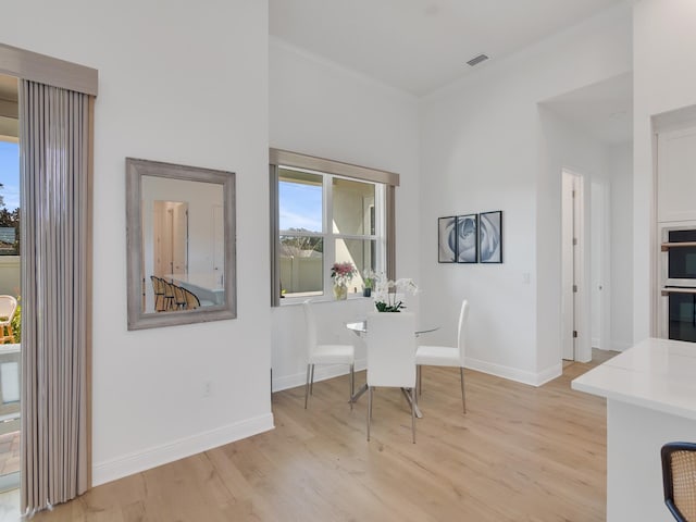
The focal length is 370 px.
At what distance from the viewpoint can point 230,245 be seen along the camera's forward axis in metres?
2.72

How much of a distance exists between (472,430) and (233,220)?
246 cm

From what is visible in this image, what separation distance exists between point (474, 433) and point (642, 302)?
1.60m

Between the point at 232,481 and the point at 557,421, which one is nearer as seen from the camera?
the point at 232,481

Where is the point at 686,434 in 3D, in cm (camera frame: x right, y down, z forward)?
(117, 60, 128)

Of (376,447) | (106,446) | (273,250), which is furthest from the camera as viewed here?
(273,250)

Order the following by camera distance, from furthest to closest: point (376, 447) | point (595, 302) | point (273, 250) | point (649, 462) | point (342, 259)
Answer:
1. point (595, 302)
2. point (342, 259)
3. point (273, 250)
4. point (376, 447)
5. point (649, 462)

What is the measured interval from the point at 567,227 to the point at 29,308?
5.37 meters

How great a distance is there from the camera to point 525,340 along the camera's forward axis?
3.96 m

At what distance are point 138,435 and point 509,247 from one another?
12.4ft

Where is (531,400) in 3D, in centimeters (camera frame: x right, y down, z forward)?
(174, 133, 352)

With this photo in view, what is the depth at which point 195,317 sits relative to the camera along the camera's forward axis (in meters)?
2.59

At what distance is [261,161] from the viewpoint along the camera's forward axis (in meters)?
2.89

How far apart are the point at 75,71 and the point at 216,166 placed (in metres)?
0.92

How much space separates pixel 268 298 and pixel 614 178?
201 inches

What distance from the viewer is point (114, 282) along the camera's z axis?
7.48 feet

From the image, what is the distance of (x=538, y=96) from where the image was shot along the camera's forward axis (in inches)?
150

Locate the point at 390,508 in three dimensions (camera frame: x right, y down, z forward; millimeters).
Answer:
(232, 1335, 2002)

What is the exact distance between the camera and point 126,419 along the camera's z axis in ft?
7.59

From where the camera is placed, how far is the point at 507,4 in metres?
3.19

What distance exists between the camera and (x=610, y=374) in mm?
1432

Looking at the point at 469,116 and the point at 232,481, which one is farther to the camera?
the point at 469,116

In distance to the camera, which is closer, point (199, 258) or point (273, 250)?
point (199, 258)
